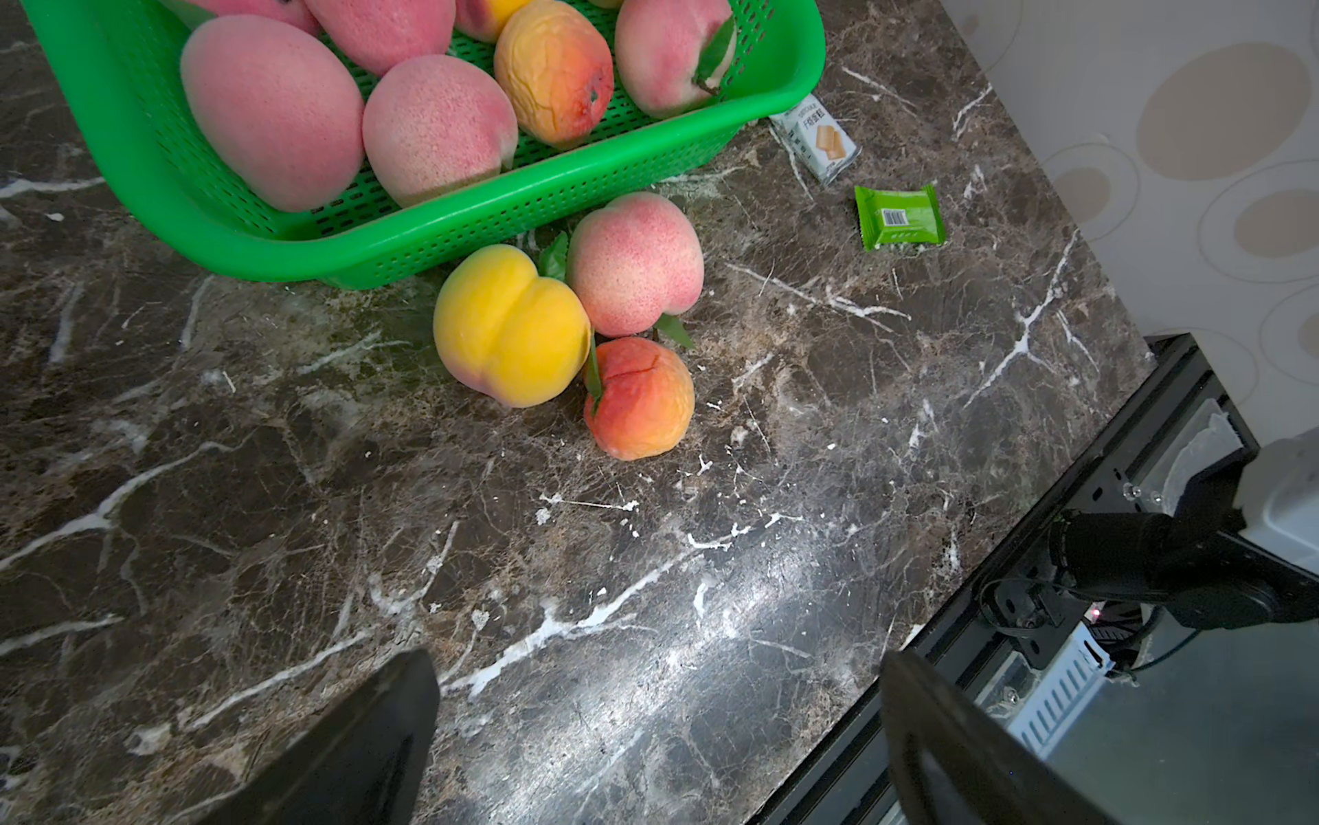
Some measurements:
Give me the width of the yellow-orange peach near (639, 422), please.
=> 5.3 centimetres
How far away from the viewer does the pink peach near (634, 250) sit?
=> 25.5 centimetres
